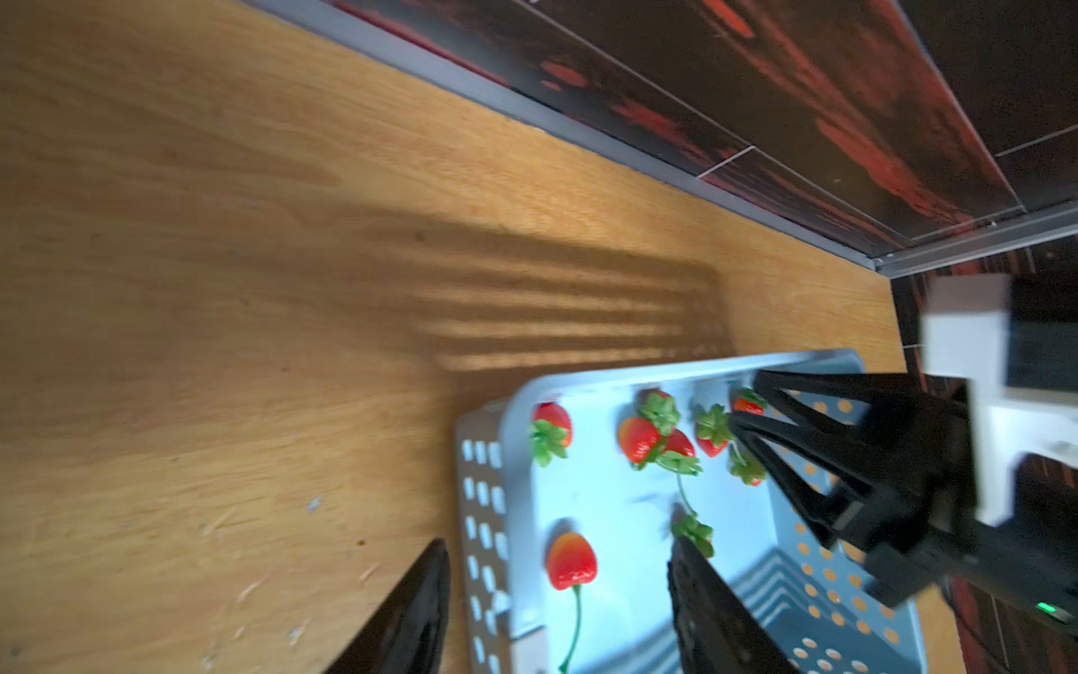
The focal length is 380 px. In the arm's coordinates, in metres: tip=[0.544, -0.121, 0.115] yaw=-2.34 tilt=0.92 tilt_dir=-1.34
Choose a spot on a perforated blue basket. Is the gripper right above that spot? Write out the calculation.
Perforated blue basket: at (483, 524)
Going straight down, the gripper lands at: (547, 552)
Error right in the picture ≈ 0.018 m (measured in the arm's xy plane; from this camera angle, the point appears left of the landing spot)
Error up in the picture ≈ -0.006 m (measured in the arm's xy plane; from this camera angle, the point appears above the landing spot)
Picture right, in the arm's axes = (cos(yaw), sin(yaw)) = (cos(-2.34), sin(-2.34)) = (-0.696, -0.718)
Picture up, in the arm's axes = (-sin(yaw), cos(yaw)) = (0.718, -0.696)
Move = error right * picture right + error up * picture up = 0.018 * (-0.696, -0.718) + (-0.006) * (0.718, -0.696) = (-0.017, -0.009) m
Goal = tip + move = (0.544, -0.121) + (-0.017, -0.009) = (0.527, -0.130) m
Distance to move = sqrt((-0.017)^2 + (-0.009)^2) = 0.019 m
Lined up (within 0.02 m)? 0.019 < 0.02, so yes
